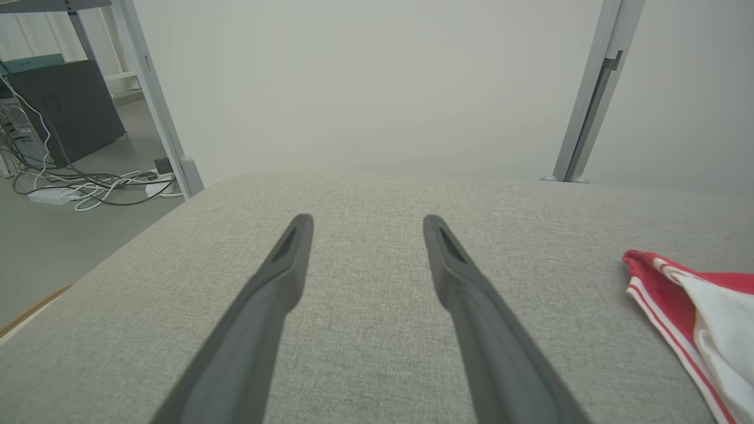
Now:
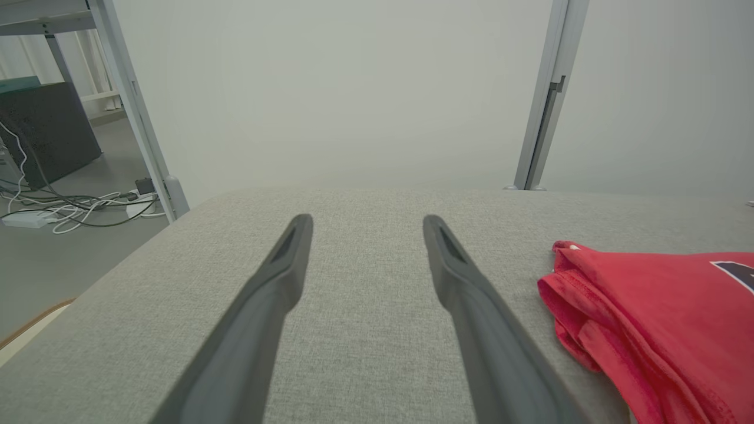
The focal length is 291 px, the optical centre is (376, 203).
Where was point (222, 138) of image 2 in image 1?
[237, 117]
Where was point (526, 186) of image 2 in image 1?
[567, 177]
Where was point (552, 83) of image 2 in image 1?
[606, 60]
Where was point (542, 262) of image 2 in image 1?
[609, 276]
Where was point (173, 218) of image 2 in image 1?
[190, 199]
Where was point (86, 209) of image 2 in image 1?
[107, 188]
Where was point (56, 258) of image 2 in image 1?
[77, 236]
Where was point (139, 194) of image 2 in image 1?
[158, 174]
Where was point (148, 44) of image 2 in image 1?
[160, 15]
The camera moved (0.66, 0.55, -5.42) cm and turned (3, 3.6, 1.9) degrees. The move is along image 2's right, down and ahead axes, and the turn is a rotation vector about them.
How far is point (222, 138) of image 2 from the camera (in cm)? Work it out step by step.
In image 1: (237, 117)
Lens distortion: small
With the camera's turn undone = (237, 117) rotated by (-3, -3.6, -1.9) degrees = (213, 136)
Shift in x = 213 − 222 = -9 px, too small to triangulate
Estimated depth ≈ 79.8 cm
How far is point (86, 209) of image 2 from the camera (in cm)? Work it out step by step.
In image 1: (107, 188)
Lens distortion: too large to triangulate
Estimated depth ≈ 123.5 cm
